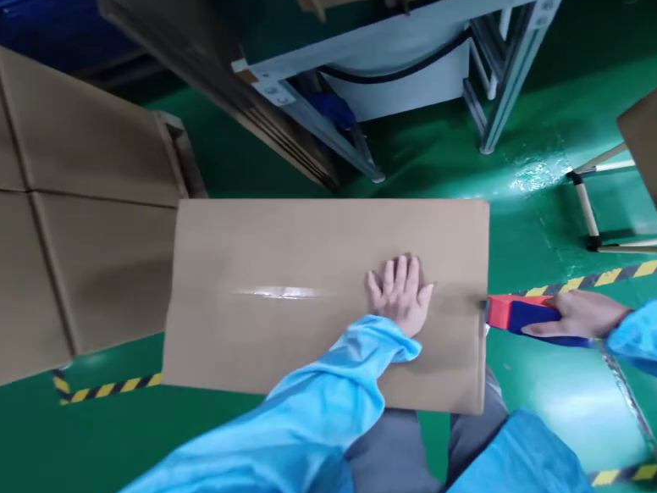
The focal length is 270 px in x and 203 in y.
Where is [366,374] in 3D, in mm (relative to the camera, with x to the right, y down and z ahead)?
(48, 210, 346)

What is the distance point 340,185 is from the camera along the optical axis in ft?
4.27

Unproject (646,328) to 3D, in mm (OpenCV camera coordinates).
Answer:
(309, 113, 191)

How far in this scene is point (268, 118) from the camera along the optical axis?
0.62 m

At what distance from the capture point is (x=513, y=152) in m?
0.88

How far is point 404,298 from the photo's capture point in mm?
429

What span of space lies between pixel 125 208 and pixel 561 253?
206.3cm

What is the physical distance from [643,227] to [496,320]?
1.01m

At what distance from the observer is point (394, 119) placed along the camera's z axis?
1.00 m

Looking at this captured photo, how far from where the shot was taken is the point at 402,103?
2.894 feet

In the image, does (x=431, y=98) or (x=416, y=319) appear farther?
(x=431, y=98)

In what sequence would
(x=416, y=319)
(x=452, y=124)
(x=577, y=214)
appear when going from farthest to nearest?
(x=452, y=124) → (x=577, y=214) → (x=416, y=319)

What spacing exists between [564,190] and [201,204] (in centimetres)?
111.9

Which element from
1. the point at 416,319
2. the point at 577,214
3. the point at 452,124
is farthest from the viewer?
the point at 452,124

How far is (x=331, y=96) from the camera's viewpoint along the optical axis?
0.78 meters

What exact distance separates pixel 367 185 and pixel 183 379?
0.94 meters

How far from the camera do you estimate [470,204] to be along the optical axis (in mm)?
394

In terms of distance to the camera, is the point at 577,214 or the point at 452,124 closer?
the point at 577,214

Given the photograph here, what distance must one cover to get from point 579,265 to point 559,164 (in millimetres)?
537

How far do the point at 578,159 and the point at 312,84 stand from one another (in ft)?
3.19

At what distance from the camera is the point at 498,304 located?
35.0 cm

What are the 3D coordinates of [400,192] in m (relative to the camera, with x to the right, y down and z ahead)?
(0.304, -0.314, 1.136)
